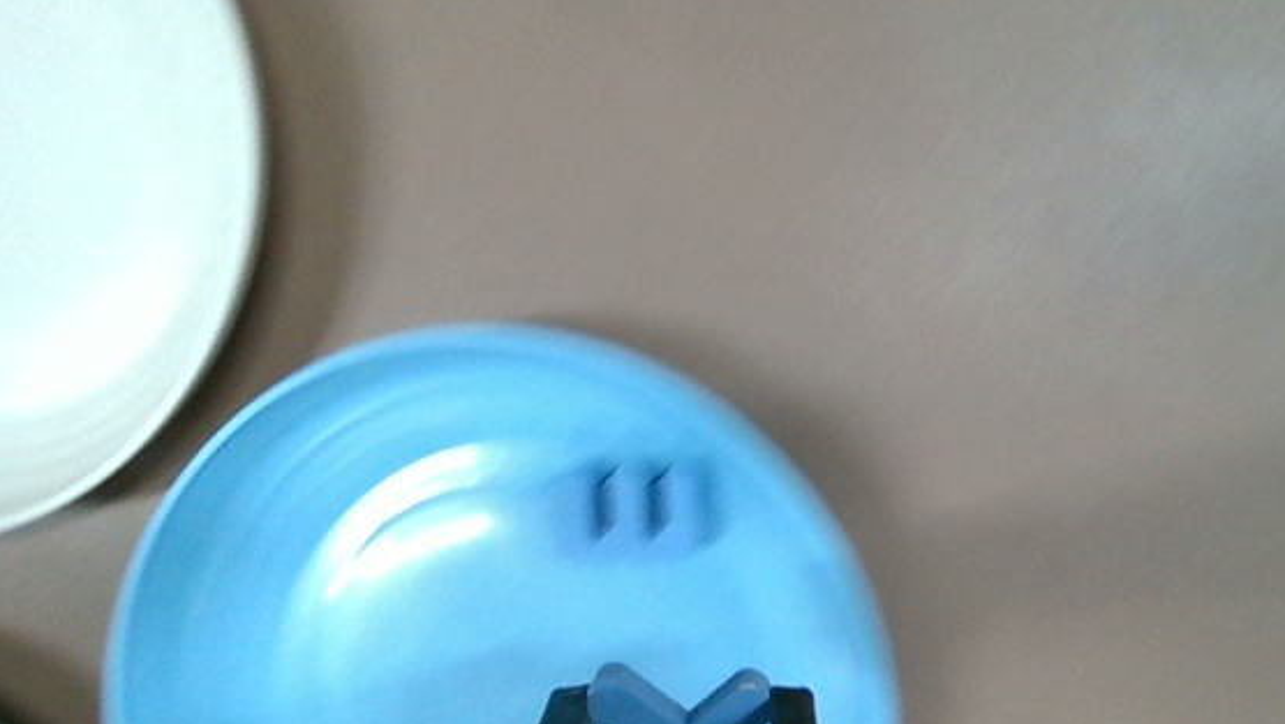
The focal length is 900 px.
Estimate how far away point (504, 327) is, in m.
0.234
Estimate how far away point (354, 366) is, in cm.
21.5
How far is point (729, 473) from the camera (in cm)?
22.6
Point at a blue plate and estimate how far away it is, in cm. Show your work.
Location: (454, 519)
Opposite edges: (112, 644), (835, 526)
Size in pixels = √((835 − 112)² + (644 − 526)²) = 733 px
Actual size ≈ 18.7 cm
Distance from the camera = focal length × actual size ÷ size in pixels = 900 × 18.7 ÷ 733 = 23.0 cm
